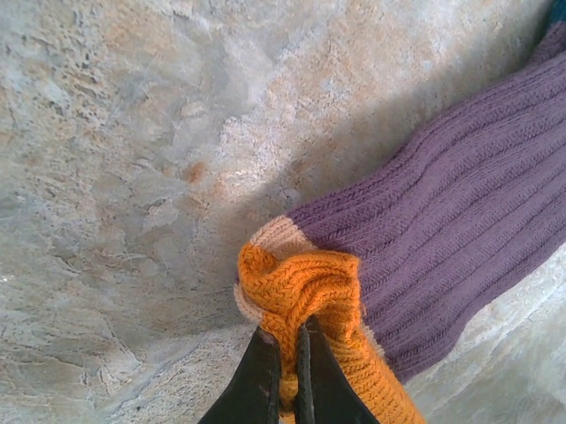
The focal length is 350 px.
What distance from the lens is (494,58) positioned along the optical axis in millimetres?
102

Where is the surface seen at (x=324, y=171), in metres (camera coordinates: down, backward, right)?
(-0.011, -0.093, 0.011)

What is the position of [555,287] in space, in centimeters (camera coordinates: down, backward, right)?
(3.8, -17.8, 14.2)

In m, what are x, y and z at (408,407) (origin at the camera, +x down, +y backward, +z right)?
(0.059, -0.105, 0.038)

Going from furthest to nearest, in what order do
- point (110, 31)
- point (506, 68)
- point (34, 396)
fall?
point (506, 68) > point (34, 396) > point (110, 31)

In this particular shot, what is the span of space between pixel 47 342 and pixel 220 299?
0.04 m

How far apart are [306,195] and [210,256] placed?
30 mm

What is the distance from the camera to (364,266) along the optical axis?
0.10 m

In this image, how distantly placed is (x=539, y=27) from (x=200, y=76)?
105 millimetres

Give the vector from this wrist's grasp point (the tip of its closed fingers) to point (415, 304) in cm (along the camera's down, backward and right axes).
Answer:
(-0.2, -2.1, 4.3)

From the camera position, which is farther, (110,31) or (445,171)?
(445,171)

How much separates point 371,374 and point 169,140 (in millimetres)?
81

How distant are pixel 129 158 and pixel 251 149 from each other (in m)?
0.03

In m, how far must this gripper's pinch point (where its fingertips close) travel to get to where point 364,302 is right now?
0.03

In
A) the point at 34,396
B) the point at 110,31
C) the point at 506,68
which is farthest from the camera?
the point at 506,68

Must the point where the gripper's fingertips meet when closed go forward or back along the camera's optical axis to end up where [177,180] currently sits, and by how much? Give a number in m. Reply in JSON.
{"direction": "back", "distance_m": 0.018}

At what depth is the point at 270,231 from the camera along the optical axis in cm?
8.8

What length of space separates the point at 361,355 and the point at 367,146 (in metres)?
0.06

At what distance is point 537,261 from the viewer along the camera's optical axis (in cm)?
13.6

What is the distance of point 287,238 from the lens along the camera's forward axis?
3.52 inches

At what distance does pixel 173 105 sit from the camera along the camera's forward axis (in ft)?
0.24

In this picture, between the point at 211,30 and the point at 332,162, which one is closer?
the point at 211,30

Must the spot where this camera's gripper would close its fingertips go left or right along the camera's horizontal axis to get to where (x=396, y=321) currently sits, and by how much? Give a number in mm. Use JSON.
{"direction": "right", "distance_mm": 37}

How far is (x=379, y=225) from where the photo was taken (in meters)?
0.10

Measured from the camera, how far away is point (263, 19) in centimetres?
7.2

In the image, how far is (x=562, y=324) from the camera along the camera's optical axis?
0.658 ft
